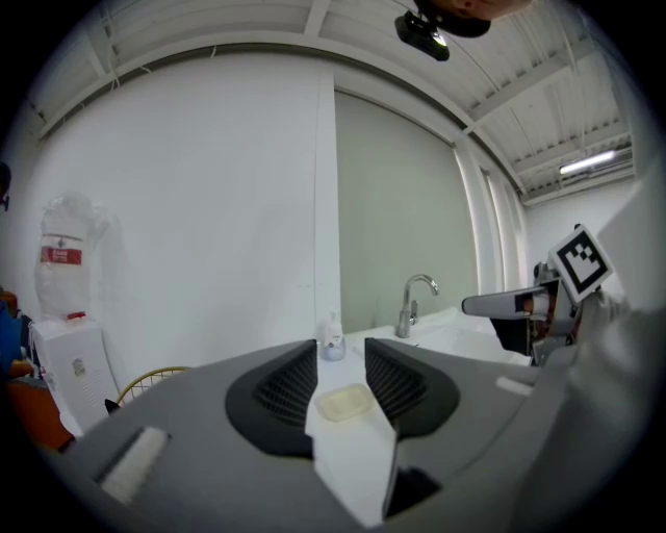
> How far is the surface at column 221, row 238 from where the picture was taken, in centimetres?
44.2
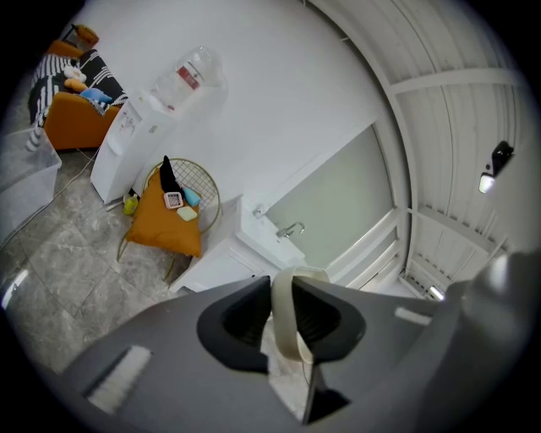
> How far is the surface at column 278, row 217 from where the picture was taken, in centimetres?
133.8
